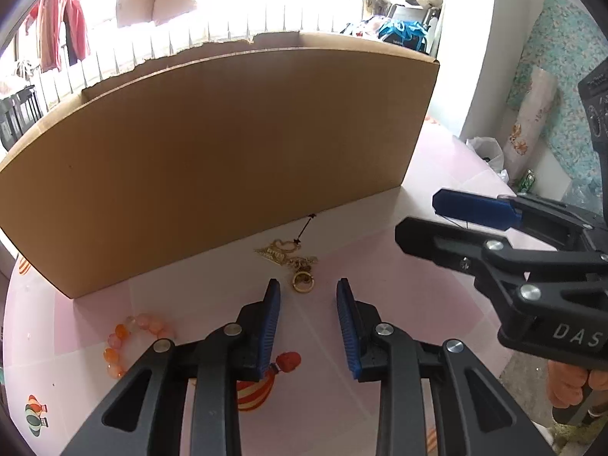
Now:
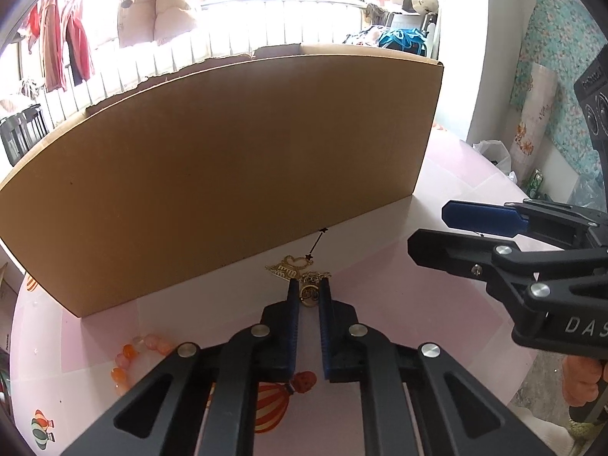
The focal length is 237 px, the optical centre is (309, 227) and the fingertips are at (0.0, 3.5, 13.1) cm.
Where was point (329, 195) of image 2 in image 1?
[321, 182]
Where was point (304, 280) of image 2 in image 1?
[292, 264]
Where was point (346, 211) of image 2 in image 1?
[335, 198]
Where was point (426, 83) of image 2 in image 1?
[421, 80]
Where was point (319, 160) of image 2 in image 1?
[315, 150]
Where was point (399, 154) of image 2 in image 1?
[391, 147]
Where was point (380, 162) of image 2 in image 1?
[372, 153]
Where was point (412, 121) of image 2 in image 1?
[405, 116]
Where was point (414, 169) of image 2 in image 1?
[404, 162]
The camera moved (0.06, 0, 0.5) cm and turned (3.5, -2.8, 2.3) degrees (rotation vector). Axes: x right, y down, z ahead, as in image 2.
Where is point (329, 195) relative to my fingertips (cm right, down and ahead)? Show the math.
Same point in image 1: (321, 182)
Lens distortion: small
Corrected for the turn = (321, 182) rotated by (-3.5, 2.8, -2.3) degrees = (331, 196)
Shift in x = 331 − 329 = 2 px, too small to triangulate
Depth by eye ≈ 14.2 cm
Right of the camera = (x − centre x) × depth ÷ focal length = (329 − 309) × 14.2 ÷ 237 = 1.2 cm
Down from the camera = (y − centre y) × depth ÷ focal length = (195 − 227) × 14.2 ÷ 237 = -1.9 cm
Offset = (right, down, depth) − fingertips = (1.2, -1.9, 14.2) − (0.0, 3.5, 13.1) = (1.2, -5.4, 1.1) cm
Would closing now pinch that exact spot? no
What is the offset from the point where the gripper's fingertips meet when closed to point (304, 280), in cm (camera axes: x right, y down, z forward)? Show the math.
Same point in image 1: (292, 264)
Lens distortion: small
Corrected for the turn = (292, 264) rotated by (-3.5, 2.8, -2.3) degrees = (305, 279)
Shift in x = 305 − 304 = 1 px, too small to triangulate
Depth by eye ≈ 13.6 cm
Right of the camera = (x − centre x) × depth ÷ focal length = (304 − 309) × 13.6 ÷ 237 = -0.3 cm
Down from the camera = (y − centre y) × depth ÷ focal length = (280 − 227) × 13.6 ÷ 237 = 3.0 cm
Offset = (right, down, depth) − fingertips = (-0.3, 3.0, 13.6) − (0.0, 3.5, 13.1) = (-0.3, -0.5, 0.5) cm
Would closing now pinch that exact spot? maybe
